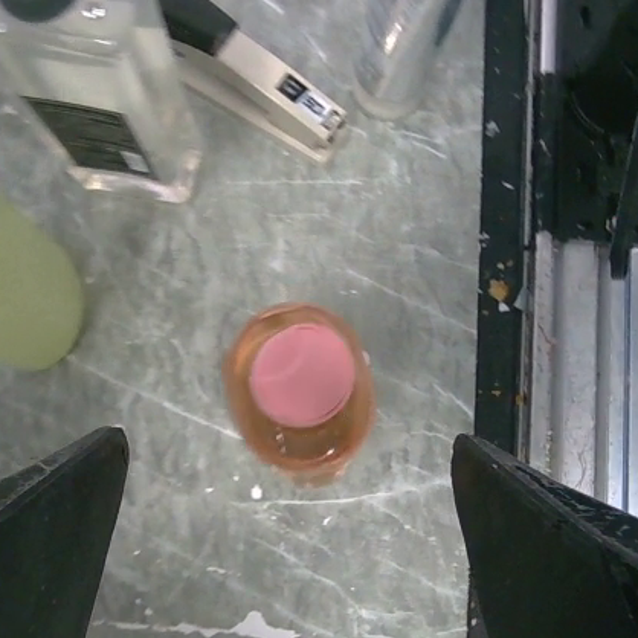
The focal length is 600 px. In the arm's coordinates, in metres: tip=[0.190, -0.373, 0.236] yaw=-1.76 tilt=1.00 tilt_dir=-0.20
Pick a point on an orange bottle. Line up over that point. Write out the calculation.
Orange bottle: at (296, 370)
Spot straight below the gripper: (297, 446)
Gap right in the image: about 0.000 m
Gap up in the image: about 0.022 m
Image right, in the arm's axes = (cos(yaw), sin(yaw)) = (cos(-1.76), sin(-1.76)) = (-0.188, -0.982)
Image up, in the arm's axes = (-sin(yaw), cos(yaw)) = (0.982, -0.188)
Move = gap right * image right + gap up * image up = 0.000 * (-0.188, -0.982) + 0.022 * (0.982, -0.188) = (0.022, -0.004) m
New position = tip + move = (0.190, -0.373) + (0.022, -0.004) = (0.212, -0.377) m
Length of the move = sqrt(0.022^2 + (-0.004)^2) = 0.022 m
Lined up already (within 0.02 m)? 0.022 >= 0.02, so no
